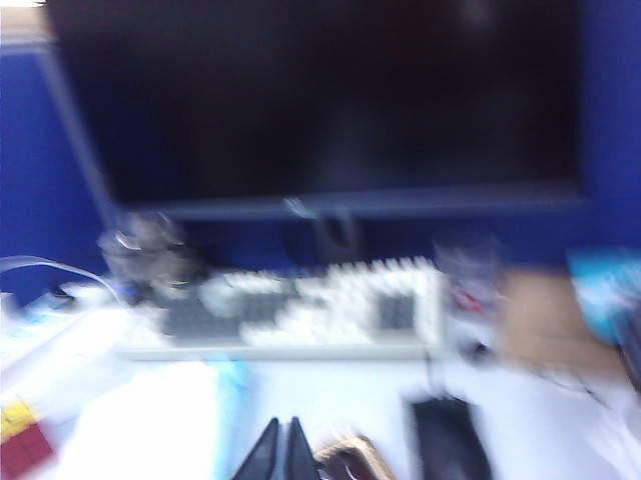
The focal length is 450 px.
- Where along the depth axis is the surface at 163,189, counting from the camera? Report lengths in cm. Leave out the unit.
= 63.0
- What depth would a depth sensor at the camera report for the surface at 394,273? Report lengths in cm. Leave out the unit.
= 61.1
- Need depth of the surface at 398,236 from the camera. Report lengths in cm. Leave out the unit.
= 67.9
